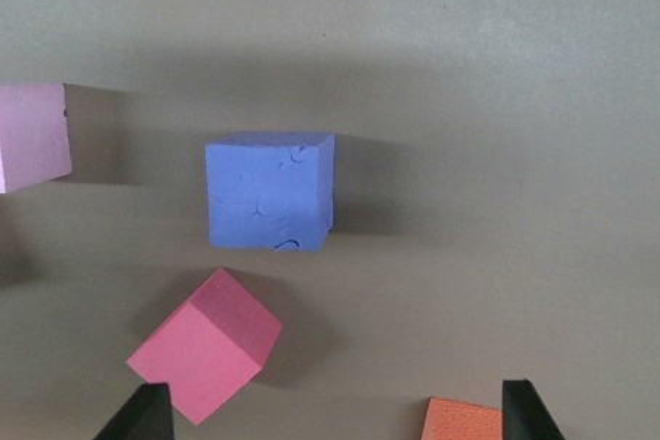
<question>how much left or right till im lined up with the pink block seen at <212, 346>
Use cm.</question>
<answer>Probably 8.3 cm to the left.</answer>
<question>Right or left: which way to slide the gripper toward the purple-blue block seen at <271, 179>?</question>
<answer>For the purple-blue block seen at <271, 179>, it's left.</answer>
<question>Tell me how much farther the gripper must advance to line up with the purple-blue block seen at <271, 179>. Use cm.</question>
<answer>14.9 cm along the approach axis.</answer>
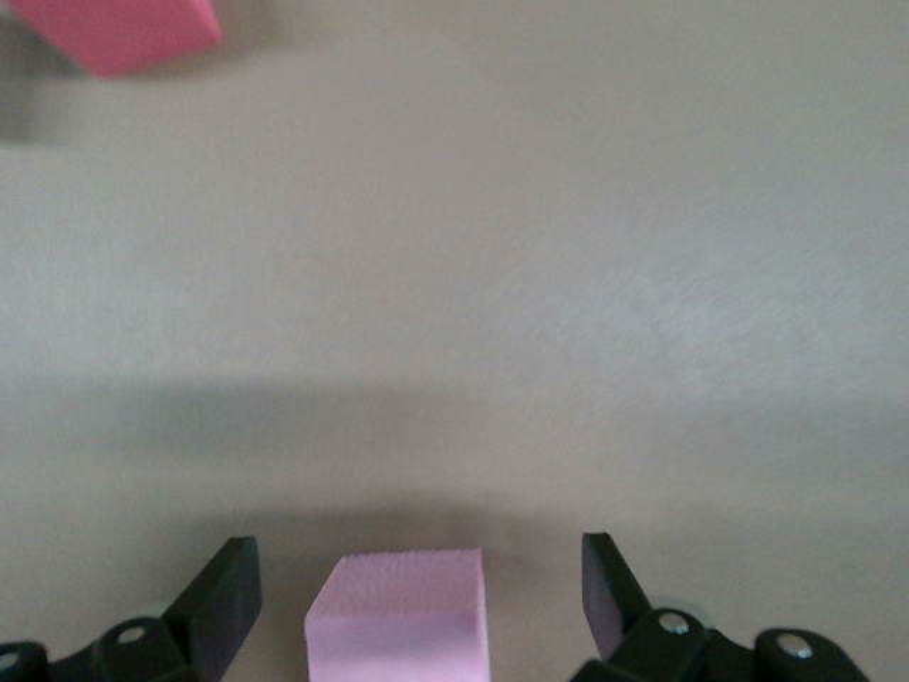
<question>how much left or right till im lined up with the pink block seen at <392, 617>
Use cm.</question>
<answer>Probably 1.0 cm to the left.</answer>
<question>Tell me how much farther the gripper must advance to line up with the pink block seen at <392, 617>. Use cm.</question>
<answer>0.9 cm along the approach axis.</answer>
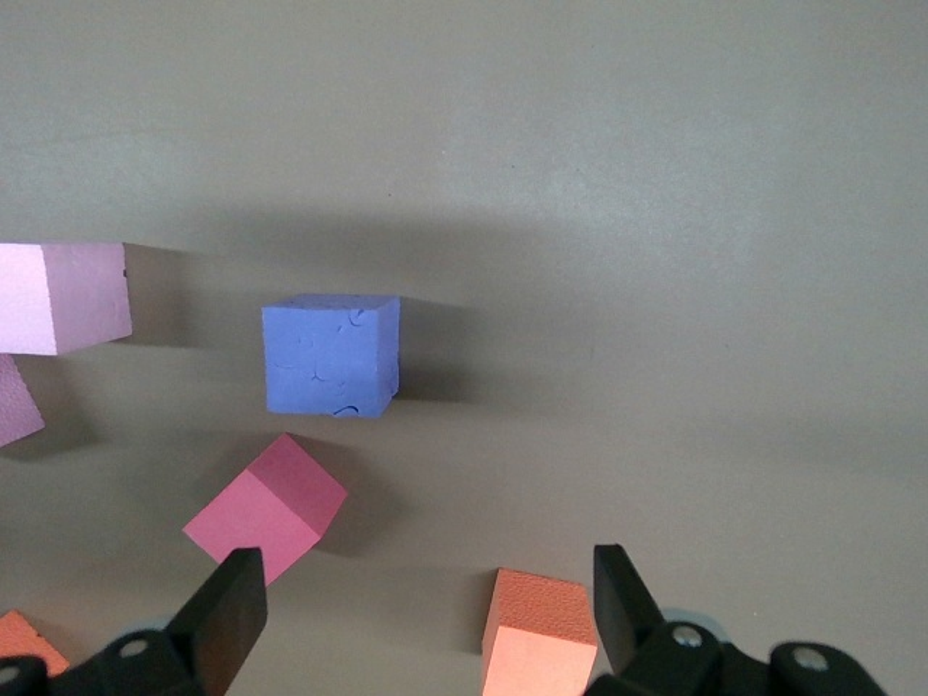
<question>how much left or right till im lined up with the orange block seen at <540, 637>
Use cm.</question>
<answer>Probably 5.5 cm to the right.</answer>
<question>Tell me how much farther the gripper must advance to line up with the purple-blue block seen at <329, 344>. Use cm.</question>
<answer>13.9 cm along the approach axis.</answer>
